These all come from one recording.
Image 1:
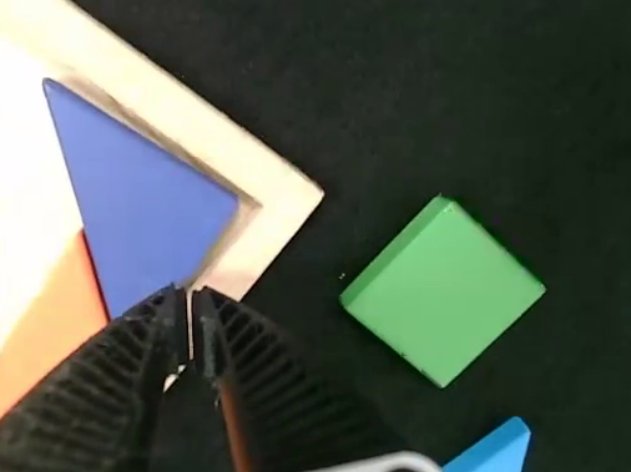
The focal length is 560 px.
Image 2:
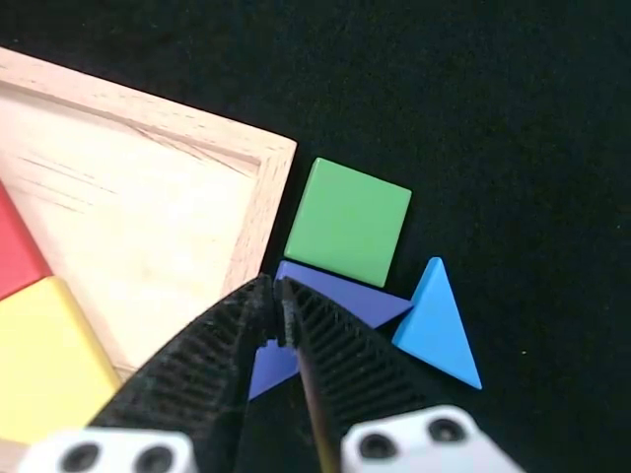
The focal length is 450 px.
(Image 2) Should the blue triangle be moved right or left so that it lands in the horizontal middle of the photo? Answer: left
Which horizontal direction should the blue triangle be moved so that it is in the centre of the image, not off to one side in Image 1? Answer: right
